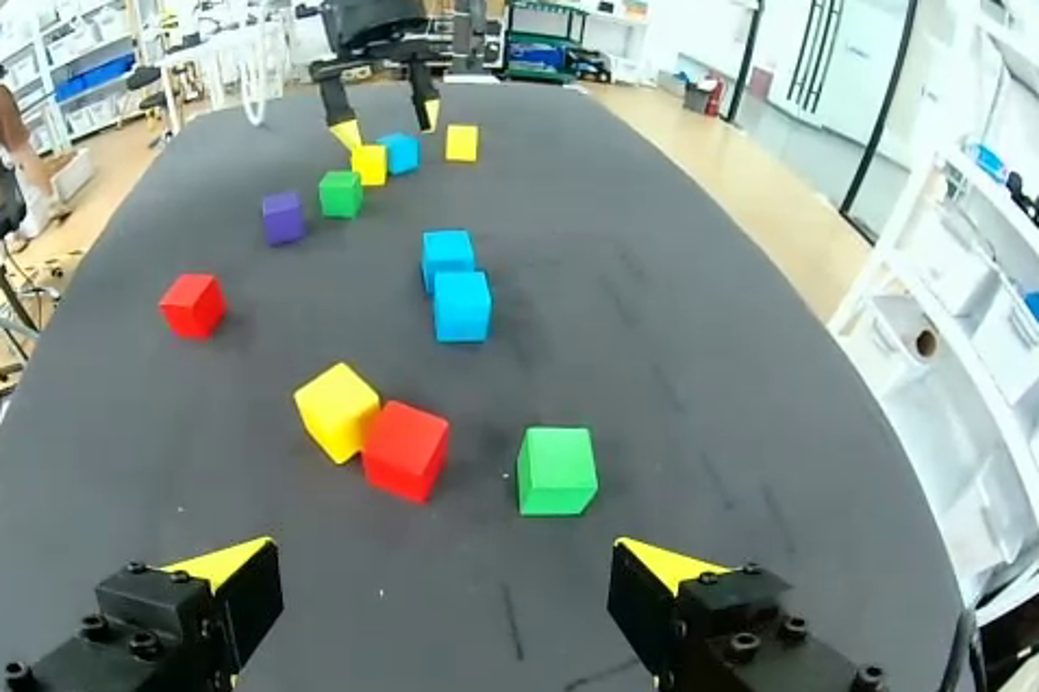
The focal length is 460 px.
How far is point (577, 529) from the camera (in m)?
0.204
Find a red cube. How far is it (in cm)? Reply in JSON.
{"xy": [194, 303], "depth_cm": 24.8}
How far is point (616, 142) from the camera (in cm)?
51.6
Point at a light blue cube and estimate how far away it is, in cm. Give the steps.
Position in the image: (459, 292)
Edge pixels: (462, 273), (462, 342)
Size in the image = 342 - 273 = 69 px
Physical size ≈ 4.1 cm
Distance = focal length × physical size / size in the image = 460 × 4.1 / 69 = 27.3 cm
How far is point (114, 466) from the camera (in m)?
0.205
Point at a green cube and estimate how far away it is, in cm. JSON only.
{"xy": [557, 471], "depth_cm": 19.0}
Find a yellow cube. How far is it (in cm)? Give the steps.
Position in the image: (340, 405)
Edge pixels: (312, 436), (365, 384)
Size in the image = √((365 - 312)² + (436 - 384)²) = 74 px
Physical size ≈ 3.5 cm
Distance = focal length × physical size / size in the image = 460 × 3.5 / 74 = 21.8 cm
